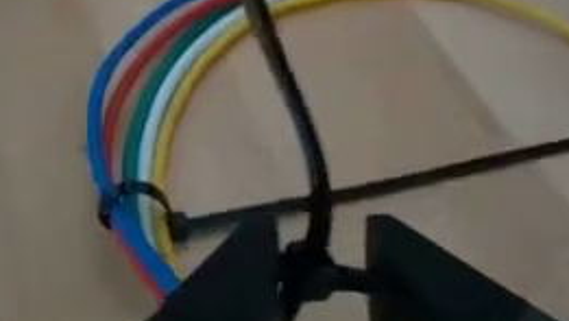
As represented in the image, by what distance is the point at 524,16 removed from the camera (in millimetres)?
304

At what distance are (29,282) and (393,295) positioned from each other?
0.470 ft

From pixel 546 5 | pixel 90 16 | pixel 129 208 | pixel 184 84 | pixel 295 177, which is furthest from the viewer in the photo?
pixel 546 5

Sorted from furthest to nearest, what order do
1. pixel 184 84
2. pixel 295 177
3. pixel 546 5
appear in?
pixel 546 5 → pixel 184 84 → pixel 295 177

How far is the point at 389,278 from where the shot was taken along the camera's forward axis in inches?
3.62

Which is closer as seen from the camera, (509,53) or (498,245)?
(498,245)

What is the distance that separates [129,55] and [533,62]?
0.160m

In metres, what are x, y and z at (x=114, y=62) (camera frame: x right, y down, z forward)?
(-0.064, -0.037, 0.262)

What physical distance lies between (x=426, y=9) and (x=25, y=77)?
6.56 inches

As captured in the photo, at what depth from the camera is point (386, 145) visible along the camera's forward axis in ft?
0.815

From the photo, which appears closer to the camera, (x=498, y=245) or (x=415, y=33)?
(x=498, y=245)

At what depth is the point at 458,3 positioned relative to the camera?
30.6 cm

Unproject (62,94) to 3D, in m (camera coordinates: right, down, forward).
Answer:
(-0.080, -0.024, 0.252)

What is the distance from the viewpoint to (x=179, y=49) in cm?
26.9

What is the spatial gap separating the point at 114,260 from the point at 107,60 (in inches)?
3.39

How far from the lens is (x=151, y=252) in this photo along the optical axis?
0.205m

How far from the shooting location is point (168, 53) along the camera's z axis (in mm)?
267

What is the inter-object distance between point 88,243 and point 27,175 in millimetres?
34

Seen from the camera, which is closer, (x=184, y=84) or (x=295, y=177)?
(x=295, y=177)

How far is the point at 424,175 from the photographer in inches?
9.48

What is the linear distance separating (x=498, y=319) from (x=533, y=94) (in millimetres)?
217

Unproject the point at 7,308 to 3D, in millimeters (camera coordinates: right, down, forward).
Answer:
(-77, 41, 197)

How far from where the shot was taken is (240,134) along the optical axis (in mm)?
247
